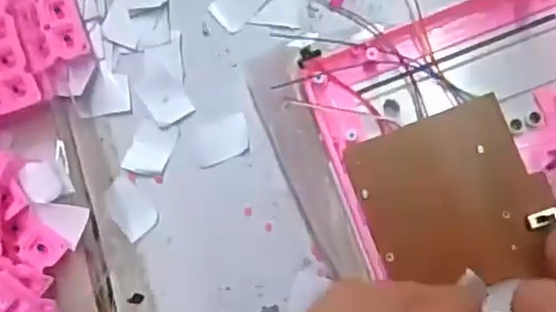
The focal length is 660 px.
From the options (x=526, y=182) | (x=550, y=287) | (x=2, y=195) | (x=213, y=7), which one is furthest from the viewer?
(x=213, y=7)

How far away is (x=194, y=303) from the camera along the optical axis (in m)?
0.329

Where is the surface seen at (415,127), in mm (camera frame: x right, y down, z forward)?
(59, -12, 281)

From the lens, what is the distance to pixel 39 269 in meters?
0.304

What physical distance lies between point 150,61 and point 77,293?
12.0cm

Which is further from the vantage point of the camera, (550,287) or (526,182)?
(526,182)

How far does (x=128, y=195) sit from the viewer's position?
13.28 inches

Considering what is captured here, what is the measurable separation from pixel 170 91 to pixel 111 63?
0.113ft

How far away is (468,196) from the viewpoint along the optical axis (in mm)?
275

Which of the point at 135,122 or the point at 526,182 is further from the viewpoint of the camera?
the point at 135,122

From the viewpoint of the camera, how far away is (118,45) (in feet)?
1.129

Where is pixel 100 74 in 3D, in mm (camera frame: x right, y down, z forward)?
(-91, -42, 344)

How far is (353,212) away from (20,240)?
15.2cm

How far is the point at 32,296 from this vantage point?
0.286 meters

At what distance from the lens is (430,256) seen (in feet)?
0.904

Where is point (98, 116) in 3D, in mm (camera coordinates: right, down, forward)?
(-92, -21, 345)

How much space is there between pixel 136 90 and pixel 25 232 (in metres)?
0.088

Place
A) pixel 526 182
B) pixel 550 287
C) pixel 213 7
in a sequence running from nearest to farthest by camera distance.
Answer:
1. pixel 550 287
2. pixel 526 182
3. pixel 213 7

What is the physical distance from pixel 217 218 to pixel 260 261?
30 millimetres

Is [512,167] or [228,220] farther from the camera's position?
[228,220]

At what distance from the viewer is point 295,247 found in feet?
1.064

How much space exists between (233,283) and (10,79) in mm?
142

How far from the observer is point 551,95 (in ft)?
0.910
